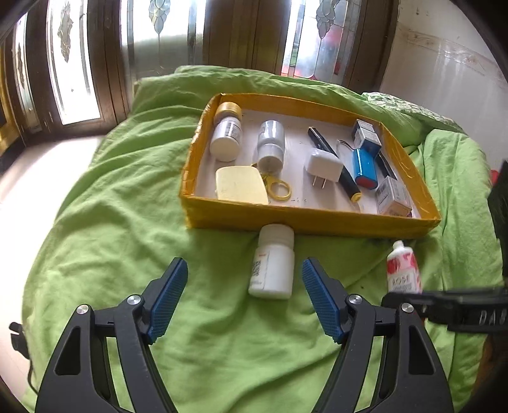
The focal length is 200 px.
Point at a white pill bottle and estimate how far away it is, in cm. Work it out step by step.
Pixel: (274, 255)
Endpoints: (253, 259), (293, 263)
Size in the image = √((293 - 253)² + (263 - 259)²) = 40 px
Actual size ≈ 3.1 cm
Depth = focal length · actual size / size in the image = 200 · 3.1 / 40 = 15.5 cm
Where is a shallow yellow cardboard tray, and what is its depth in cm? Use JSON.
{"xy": [205, 213], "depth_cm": 15.3}
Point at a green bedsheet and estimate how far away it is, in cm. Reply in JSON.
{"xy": [231, 350], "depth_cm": 11.6}
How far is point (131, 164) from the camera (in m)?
0.194
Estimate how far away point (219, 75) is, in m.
0.303
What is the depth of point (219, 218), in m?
0.157
